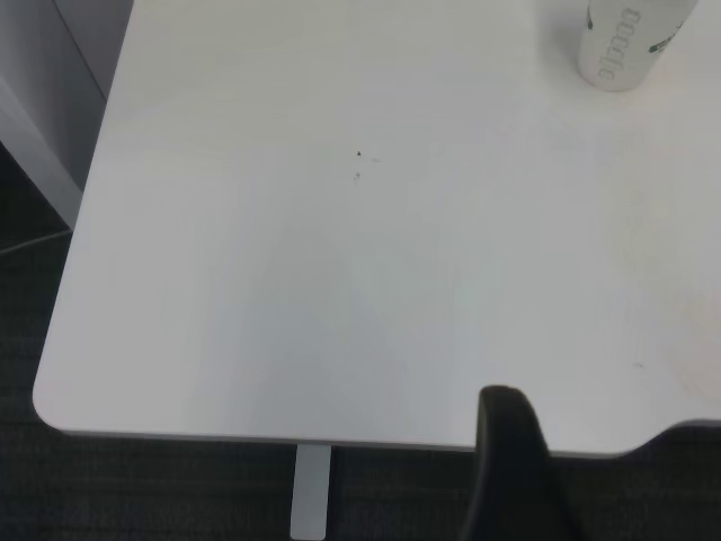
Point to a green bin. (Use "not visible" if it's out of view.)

not visible

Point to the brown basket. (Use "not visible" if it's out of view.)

not visible

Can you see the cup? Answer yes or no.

Yes

